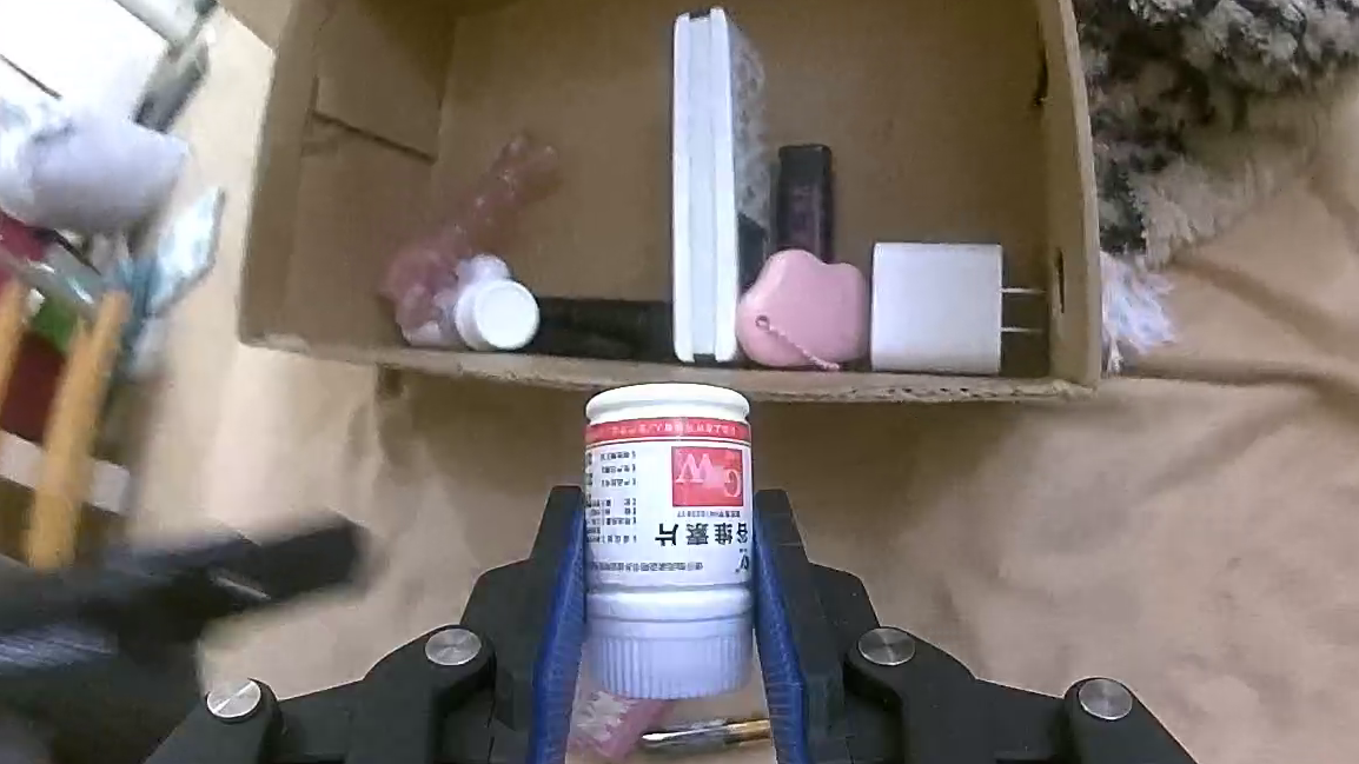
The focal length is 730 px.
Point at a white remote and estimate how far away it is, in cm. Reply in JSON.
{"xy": [703, 185], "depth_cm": 23.3}
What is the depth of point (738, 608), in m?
0.103
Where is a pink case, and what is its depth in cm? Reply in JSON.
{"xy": [801, 309], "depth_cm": 22.7}
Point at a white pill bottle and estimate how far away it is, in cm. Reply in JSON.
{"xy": [668, 538], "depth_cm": 10.2}
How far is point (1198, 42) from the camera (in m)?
0.171
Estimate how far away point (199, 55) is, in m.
2.045
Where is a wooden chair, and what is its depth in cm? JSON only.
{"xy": [75, 436], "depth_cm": 108.5}
